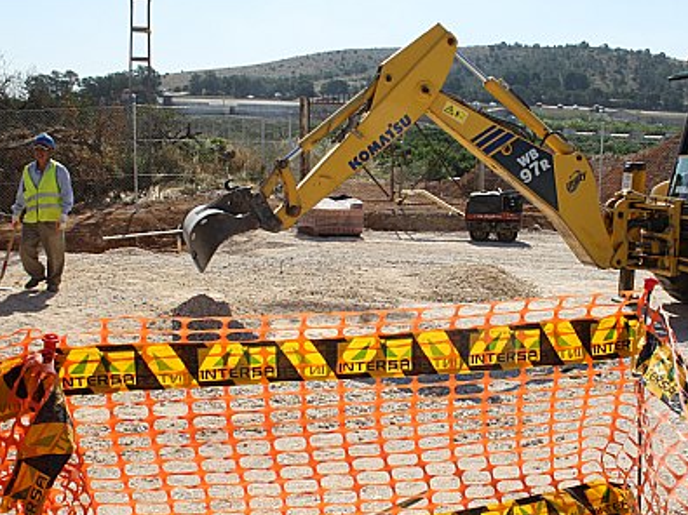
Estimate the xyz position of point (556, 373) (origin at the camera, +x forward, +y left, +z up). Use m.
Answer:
(4.81, -1.06, -0.58)

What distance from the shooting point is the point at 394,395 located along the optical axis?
7.55 metres

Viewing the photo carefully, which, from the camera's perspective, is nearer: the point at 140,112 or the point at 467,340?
the point at 467,340

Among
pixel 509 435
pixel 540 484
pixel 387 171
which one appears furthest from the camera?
pixel 387 171

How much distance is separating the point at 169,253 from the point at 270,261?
8.14 feet

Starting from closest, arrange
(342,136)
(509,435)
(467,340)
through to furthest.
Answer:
1. (467,340)
2. (509,435)
3. (342,136)

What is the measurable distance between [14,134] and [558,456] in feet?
65.5

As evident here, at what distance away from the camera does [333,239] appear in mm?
18730

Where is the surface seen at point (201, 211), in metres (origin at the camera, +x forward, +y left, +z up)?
(9.38, 1.36, 0.44)

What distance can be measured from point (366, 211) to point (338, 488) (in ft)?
56.8

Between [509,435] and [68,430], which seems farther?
[509,435]

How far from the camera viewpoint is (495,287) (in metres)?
12.1

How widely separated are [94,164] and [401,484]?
18951 mm

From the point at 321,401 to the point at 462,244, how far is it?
11.9 metres

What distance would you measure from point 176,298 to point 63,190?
2.10 metres

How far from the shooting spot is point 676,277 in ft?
36.9

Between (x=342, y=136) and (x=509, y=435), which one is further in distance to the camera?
(x=342, y=136)

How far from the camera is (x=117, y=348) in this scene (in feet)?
12.9

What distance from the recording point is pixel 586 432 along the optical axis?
6268 millimetres

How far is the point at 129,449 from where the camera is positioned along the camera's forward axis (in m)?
6.13

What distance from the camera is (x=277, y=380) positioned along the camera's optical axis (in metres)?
3.96

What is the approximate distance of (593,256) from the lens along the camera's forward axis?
34.4ft

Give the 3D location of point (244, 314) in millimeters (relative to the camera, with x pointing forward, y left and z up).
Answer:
(10473, 1057, -605)
